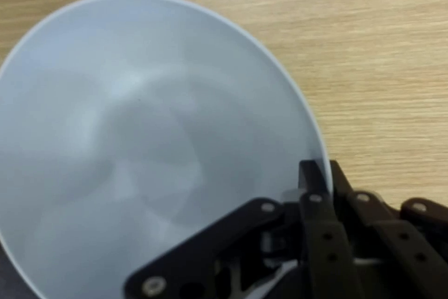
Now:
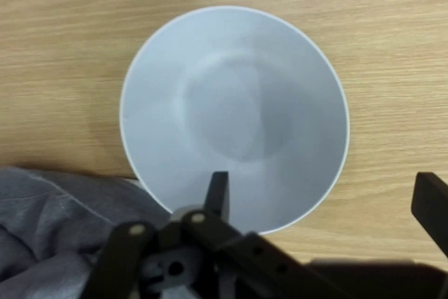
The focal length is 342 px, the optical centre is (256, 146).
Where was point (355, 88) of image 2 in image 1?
[348, 126]
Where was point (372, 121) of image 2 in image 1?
[374, 172]
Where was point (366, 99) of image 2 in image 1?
[364, 140]
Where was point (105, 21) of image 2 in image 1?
[4, 32]
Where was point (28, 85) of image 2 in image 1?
out of view
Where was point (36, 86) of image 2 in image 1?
out of view
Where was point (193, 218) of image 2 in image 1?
on the gripper
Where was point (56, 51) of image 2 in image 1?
out of view
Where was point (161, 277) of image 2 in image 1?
on the gripper
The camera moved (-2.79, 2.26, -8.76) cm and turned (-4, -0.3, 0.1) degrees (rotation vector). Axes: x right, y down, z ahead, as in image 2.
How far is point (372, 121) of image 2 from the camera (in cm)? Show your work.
Match in image 1: (374, 172)
Lens distortion: small
Corrected for the turn = (374, 172) rotated by (4, 0.3, -0.1) degrees = (376, 148)
Shift in y = 148 - 121 = 27 px
Pixels from centre = 148 - 146 = 2 px
Depth = (focal length * move down - pixels from centre * move ahead) / shift = (342 * 2.26 - 2 * (-8.76)) / 27 = (772.92 - (-17.52)) / 27 = 790.44 / 27 = 29.3 cm
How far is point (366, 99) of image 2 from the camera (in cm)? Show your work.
Match in image 1: (364, 140)
Lens distortion: small
Corrected for the turn = (364, 140) rotated by (4, 0.3, -0.1) degrees = (366, 116)
Shift in y = 116 - 99 = 17 px
Pixels from centre = 116 - 146 = -30 px
Depth = (focal length * move down - pixels from centre * move ahead) / shift = (342 * 2.26 - (-30) * (-8.76)) / 17 = (772.92 - 262.8) / 17 = 510.12 / 17 = 30.0 cm
